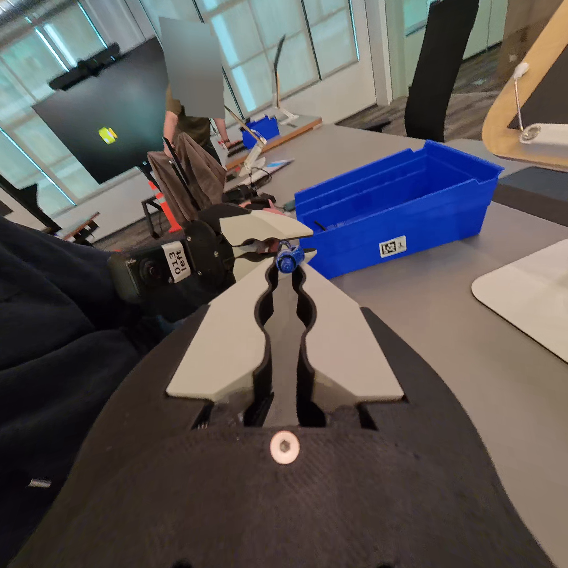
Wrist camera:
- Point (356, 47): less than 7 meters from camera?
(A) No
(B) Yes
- (B)
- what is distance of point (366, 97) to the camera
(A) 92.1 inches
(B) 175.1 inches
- (B)
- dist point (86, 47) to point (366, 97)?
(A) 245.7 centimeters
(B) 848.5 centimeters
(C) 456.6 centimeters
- (C)
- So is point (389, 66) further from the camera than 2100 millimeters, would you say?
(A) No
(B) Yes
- (B)
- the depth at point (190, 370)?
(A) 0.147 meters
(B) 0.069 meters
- (B)
